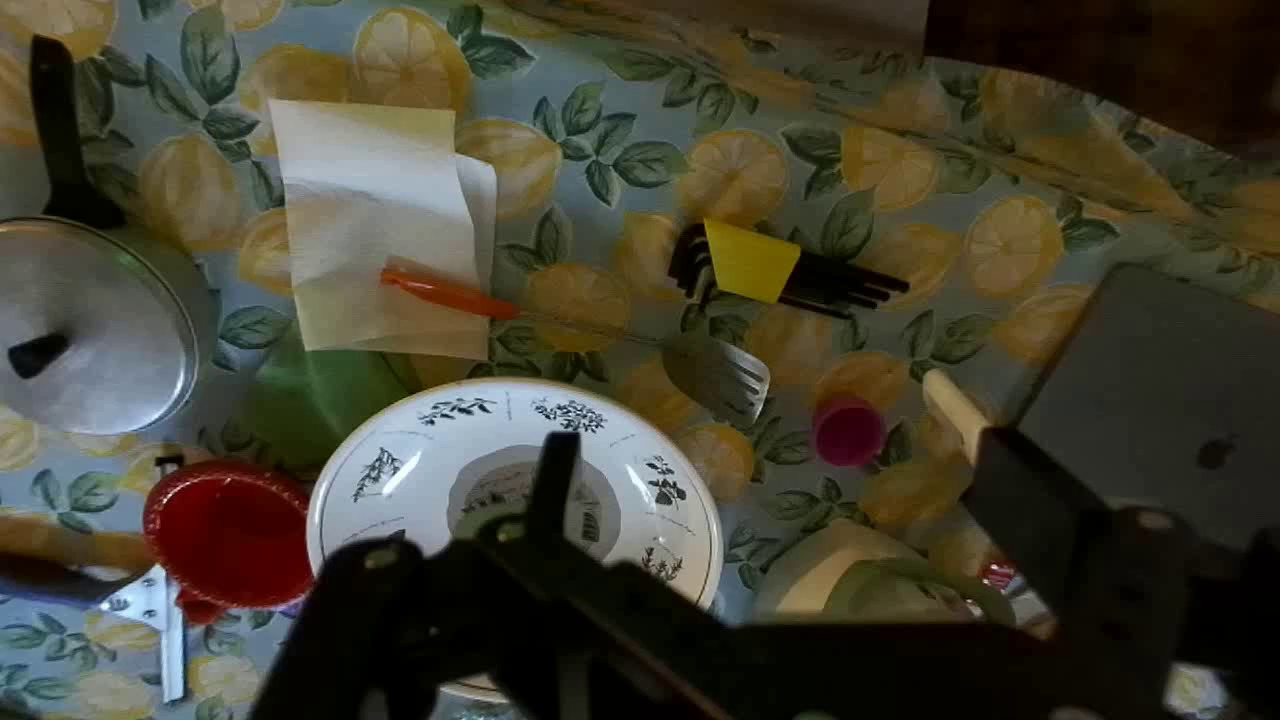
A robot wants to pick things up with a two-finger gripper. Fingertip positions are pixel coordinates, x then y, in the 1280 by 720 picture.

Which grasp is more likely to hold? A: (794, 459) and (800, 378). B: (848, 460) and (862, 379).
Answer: B

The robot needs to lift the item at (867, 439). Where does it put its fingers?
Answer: [[799, 441], [884, 400]]

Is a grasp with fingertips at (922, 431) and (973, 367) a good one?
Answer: Yes

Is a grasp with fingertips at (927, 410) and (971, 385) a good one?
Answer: Yes

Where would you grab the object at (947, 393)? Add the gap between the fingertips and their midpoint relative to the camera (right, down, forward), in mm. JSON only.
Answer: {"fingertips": [[922, 414], [971, 380]], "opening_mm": 45, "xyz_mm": [241, 26, 583]}

